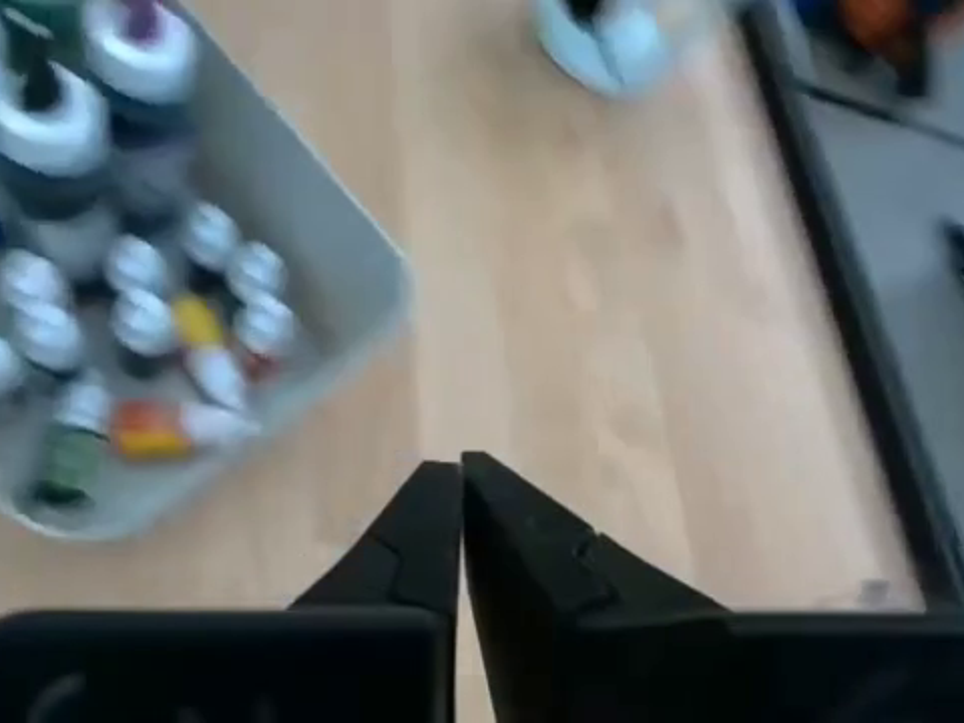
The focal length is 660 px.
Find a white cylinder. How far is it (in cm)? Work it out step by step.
Pixel: (613, 41)
Edges: (543, 49), (673, 49)
Size in the image = 673 - 543 = 130 px
True size ≈ 7.9 cm
Distance from the camera = focal length * true size / size in the image = 660 * 7.9 / 130 = 40.1 cm
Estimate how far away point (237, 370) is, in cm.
25.8
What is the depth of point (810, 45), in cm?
230.4
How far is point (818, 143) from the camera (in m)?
0.471
